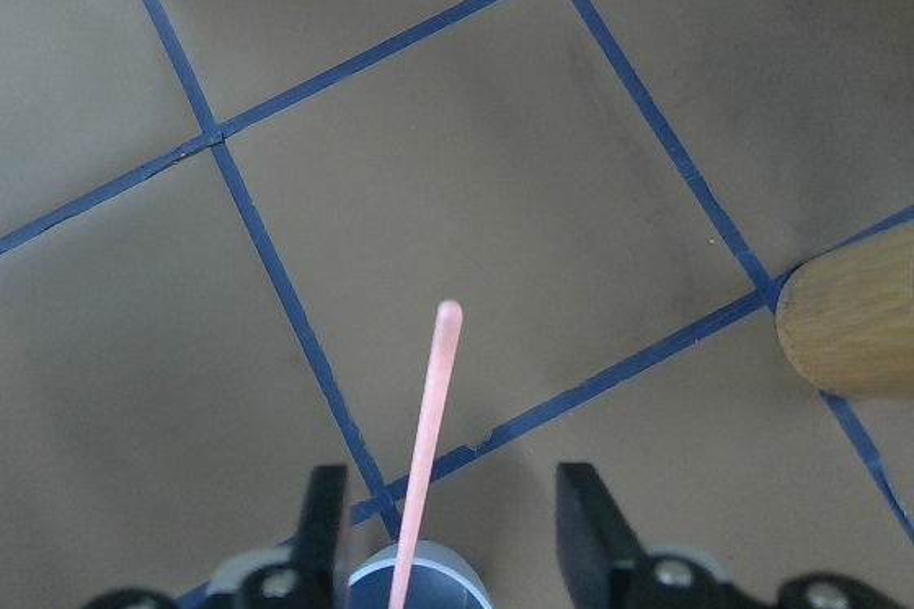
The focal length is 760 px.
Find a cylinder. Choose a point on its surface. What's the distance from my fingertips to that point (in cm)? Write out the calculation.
Where the fingertips would meet: at (450, 507), depth ~ 16.0 cm
Cylinder: at (846, 306), depth ~ 34.8 cm
Ahead = object depth - fingertip depth = 34.8 - 16.0 = 18.8 cm
Right of the fingertips ~ 19.6 cm
Down from the fingertips ~ -2.4 cm
Total distance = sqrt(ahead**2 + right**2 + down**2) = sqrt(18.8**2 + 19.6**2 + (-2.4)**2) = 27.3 cm
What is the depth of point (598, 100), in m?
0.46
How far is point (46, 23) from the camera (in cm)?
49.8
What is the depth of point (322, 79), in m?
0.47
